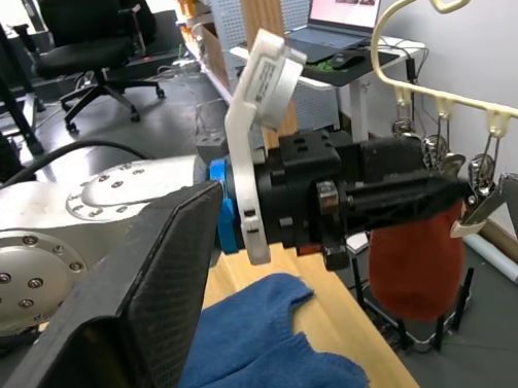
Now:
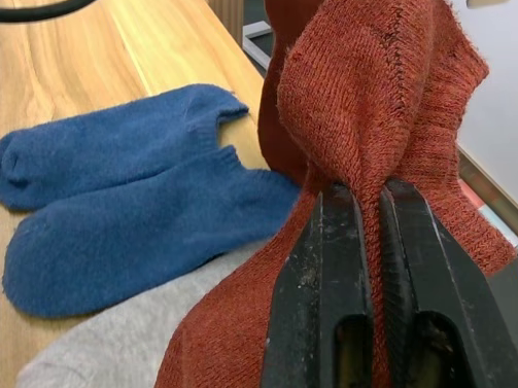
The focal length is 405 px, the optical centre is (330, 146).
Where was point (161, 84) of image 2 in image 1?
[245, 275]
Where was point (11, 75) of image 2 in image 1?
hidden
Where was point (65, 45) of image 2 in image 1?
hidden
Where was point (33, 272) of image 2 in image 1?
out of view
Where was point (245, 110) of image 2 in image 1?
[311, 291]
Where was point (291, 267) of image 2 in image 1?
on the gripper
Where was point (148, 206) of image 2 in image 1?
out of view
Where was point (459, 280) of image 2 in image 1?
on the gripper
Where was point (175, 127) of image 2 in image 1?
[257, 316]
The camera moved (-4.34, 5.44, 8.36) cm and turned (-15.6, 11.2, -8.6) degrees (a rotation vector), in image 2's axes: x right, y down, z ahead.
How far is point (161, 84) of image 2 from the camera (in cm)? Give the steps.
Match in image 1: (245, 275)
Lens distortion: small
Without the rotation = (245, 275) rotated by (15.6, -11.2, 8.6) degrees = (153, 145)
Disparity in y = 145 - 84 = 61 px
Pixels from centre = 145 - 146 = -1 px
Depth = (focal length * move down - pixels from centre * move ahead) / disparity = (405 * 5.44 - (-1) * 8.36) / 61 = (2203.2 - (-8.36)) / 61 = 2211.56 / 61 = 36.3 cm
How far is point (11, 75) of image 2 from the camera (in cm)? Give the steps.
Match in image 1: hidden, so can't triangulate
Depth ~ 33.8 cm
